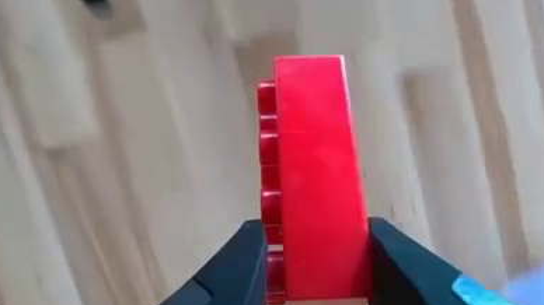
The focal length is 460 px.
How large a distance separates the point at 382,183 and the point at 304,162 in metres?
0.192

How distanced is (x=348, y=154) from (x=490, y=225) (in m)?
0.232

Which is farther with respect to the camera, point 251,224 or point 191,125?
point 191,125

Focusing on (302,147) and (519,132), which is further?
(519,132)

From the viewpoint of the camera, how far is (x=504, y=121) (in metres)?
0.286

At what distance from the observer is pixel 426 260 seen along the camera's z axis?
0.081 m

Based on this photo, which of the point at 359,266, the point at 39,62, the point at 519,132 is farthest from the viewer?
the point at 519,132

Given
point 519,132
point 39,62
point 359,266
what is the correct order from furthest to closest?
point 519,132, point 39,62, point 359,266

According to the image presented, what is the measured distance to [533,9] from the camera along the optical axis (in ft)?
0.911

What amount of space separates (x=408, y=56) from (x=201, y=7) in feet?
0.414

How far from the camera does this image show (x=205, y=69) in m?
0.266

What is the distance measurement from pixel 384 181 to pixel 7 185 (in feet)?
0.745

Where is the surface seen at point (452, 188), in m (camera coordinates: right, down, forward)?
(0.115, 0.023, 0.289)

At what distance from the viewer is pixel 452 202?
0.290 meters

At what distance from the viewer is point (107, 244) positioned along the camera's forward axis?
27.4 centimetres

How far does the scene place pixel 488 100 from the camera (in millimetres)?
283

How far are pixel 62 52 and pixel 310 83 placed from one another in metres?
0.198

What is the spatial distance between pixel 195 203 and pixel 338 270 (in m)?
0.193

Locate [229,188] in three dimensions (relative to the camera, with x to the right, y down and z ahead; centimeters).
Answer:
(-2.6, 2.2, 27.6)

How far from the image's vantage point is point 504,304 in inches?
2.60

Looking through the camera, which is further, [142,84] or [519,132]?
[519,132]

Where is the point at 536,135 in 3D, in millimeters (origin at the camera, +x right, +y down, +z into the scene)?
(168, -11, 289)

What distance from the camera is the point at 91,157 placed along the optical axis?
26.7cm
